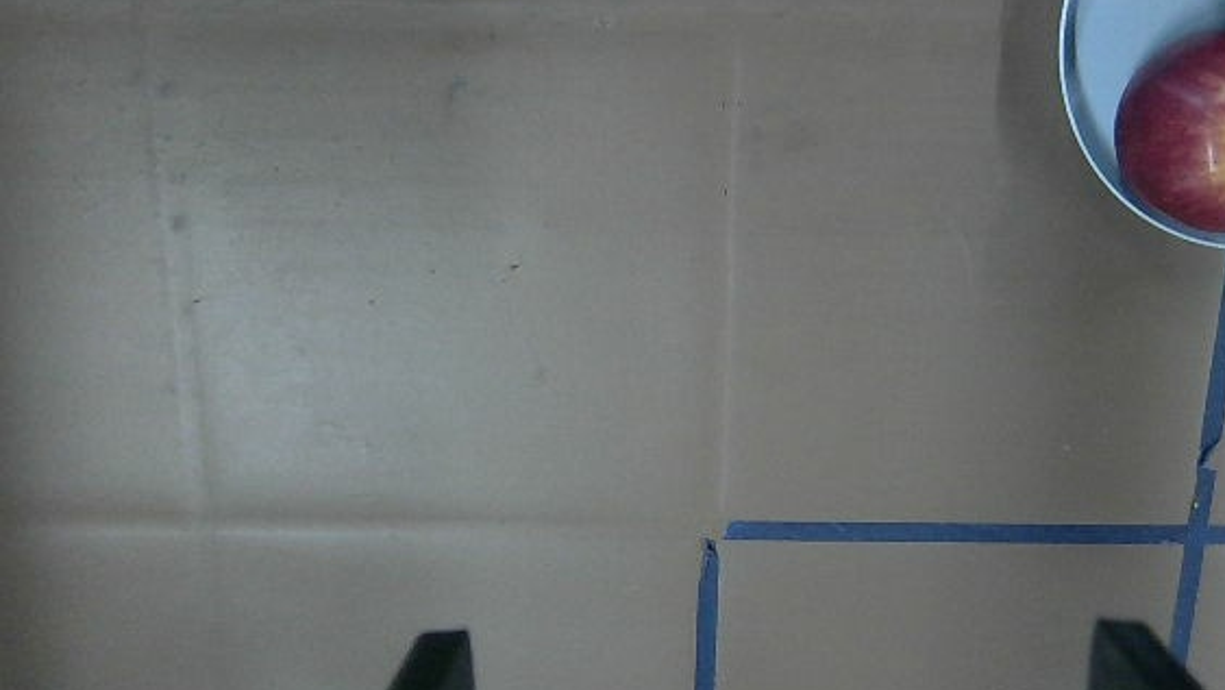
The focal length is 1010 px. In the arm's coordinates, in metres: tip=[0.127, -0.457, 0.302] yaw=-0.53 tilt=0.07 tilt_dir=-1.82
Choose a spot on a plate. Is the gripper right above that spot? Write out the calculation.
Plate: at (1112, 3)
Spot straight below the gripper: (719, 304)
Gap right in the picture: about 0.168 m
Gap up in the picture: about 0.127 m
Picture right, in the arm's axes = (cos(yaw), sin(yaw)) = (cos(-0.53), sin(-0.53)) = (0.863, -0.506)
Picture up, in the arm's axes = (-sin(yaw), cos(yaw)) = (0.506, 0.863)
Move = gap right * picture right + gap up * picture up = 0.168 * (0.863, -0.506) + 0.127 * (0.506, 0.863) = (0.209, 0.025) m
New position = tip + move = (0.127, -0.457) + (0.209, 0.025) = (0.336, -0.432) m
Distance to move = sqrt(0.209^2 + 0.025^2) = 0.210 m
Lined up (within 0.02 m)? 0.210 >= 0.02, so no
